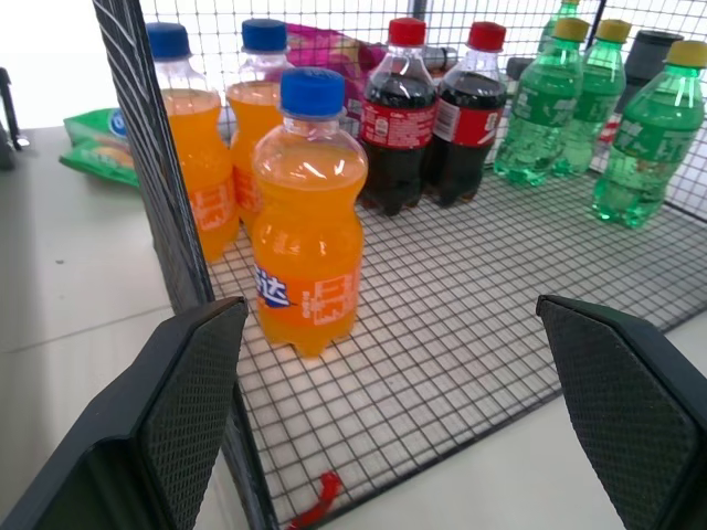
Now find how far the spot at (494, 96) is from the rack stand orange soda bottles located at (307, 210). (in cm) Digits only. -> 23.1
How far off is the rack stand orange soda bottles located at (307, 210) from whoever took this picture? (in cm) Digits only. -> 21.1
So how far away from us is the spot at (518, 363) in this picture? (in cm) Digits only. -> 27.8
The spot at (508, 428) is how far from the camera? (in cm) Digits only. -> 24.0
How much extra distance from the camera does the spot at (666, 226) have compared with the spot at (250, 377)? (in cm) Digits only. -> 16.9
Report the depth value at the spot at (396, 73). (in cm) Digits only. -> 33.9
